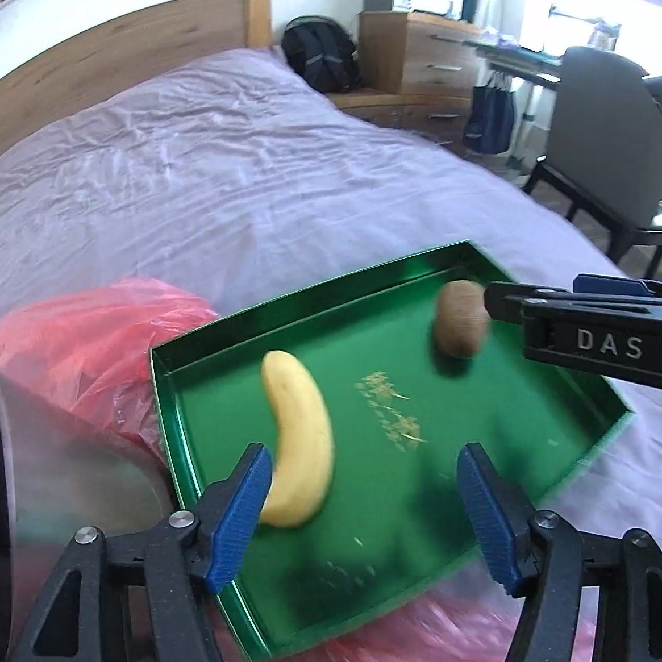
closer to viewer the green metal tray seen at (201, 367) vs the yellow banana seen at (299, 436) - the yellow banana
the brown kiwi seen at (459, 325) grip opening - 4 cm
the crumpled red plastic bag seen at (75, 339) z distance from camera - 23 cm
